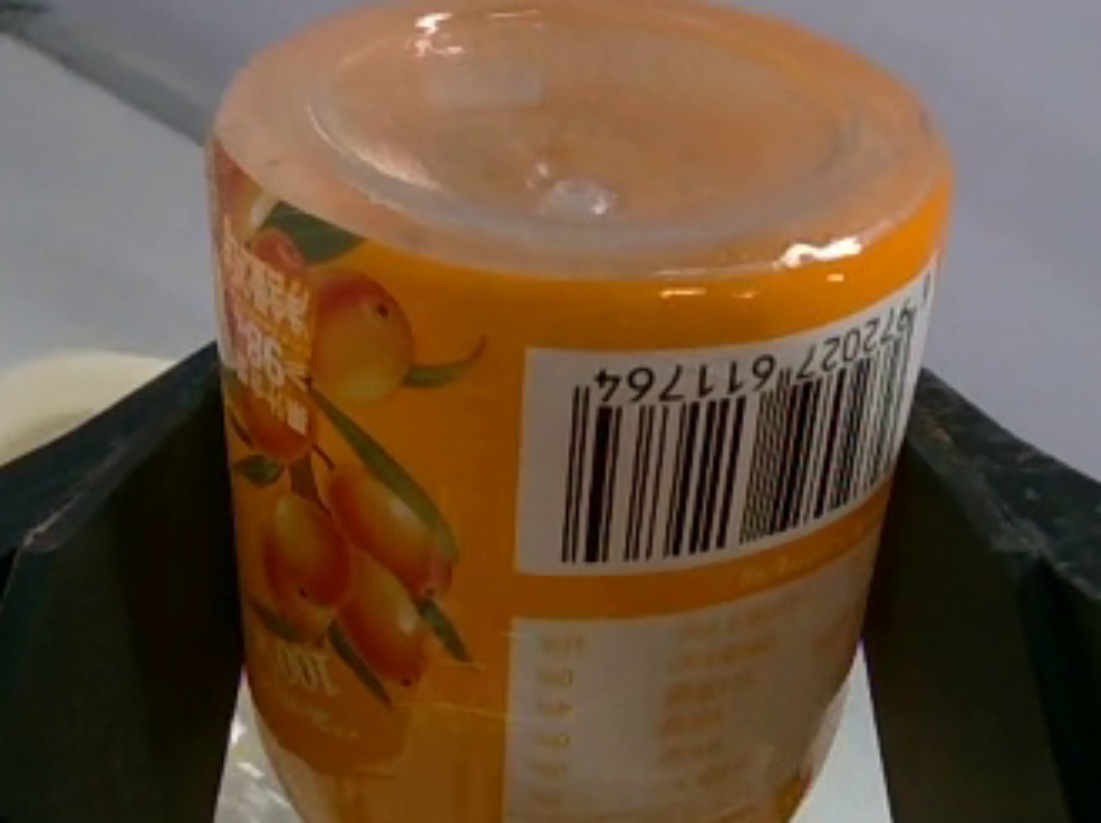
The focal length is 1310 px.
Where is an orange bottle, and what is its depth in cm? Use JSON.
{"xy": [573, 265], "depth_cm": 8.4}
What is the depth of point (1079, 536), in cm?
8.7
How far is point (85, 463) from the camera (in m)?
0.10
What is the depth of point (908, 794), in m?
0.12
